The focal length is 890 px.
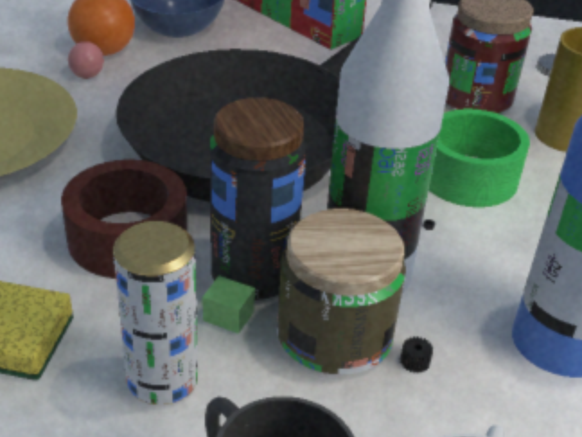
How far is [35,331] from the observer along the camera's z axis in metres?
0.650

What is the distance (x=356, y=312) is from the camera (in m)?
0.623

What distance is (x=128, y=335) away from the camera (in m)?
0.597

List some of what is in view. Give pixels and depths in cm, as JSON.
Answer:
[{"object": "ball", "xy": [85, 60], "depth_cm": 96.8}]

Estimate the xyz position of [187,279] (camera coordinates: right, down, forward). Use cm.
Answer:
(-6.7, 3.9, 57.3)

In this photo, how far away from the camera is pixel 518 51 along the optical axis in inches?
36.38

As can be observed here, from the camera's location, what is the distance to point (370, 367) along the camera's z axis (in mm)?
669

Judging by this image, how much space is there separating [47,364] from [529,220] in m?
0.447

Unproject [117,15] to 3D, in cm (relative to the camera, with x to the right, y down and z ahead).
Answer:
(-19.4, -22.6, 99.7)

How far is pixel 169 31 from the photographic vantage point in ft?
3.446

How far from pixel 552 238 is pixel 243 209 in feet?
0.715

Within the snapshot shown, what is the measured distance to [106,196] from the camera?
0.791m

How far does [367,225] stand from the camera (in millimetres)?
658
